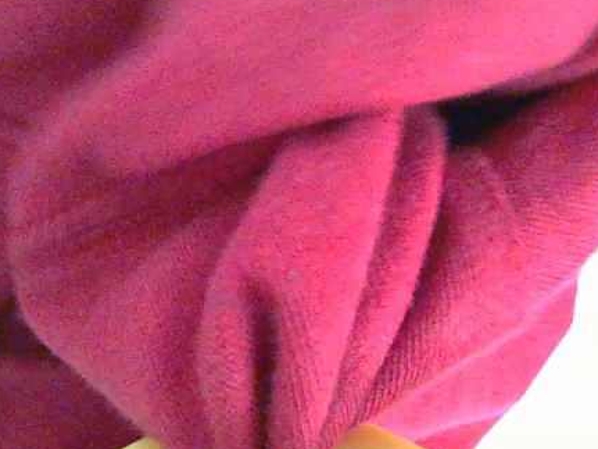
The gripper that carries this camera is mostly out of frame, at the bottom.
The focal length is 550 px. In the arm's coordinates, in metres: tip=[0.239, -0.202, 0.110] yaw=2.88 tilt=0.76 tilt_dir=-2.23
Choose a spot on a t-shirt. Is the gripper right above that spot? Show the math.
T-shirt: pixel (296, 307)
Spot straight below the gripper: (177, 395)
Offset right in the image ≈ -0.010 m (measured in the arm's xy plane; from this camera angle, the point appears right of the landing spot)
Offset up in the image ≈ 0.017 m
Image right, in the arm's axes = (cos(yaw), sin(yaw)) = (cos(2.88), sin(2.88)) = (-0.966, 0.259)
Image up, in the arm's axes = (-sin(yaw), cos(yaw)) = (-0.259, -0.966)
Move = offset right × image right + offset up × image up = -0.010 × (-0.966, 0.259) + 0.017 × (-0.259, -0.966) = (0.005, -0.019) m
Target = tip + move = (0.239, -0.202) + (0.005, -0.019) = (0.244, -0.221) m
Distance to move = √(0.005² + (-0.019)²) = 0.01965 m
Lined up (within 0.02 m)? 0.01965 < 0.02, so yes
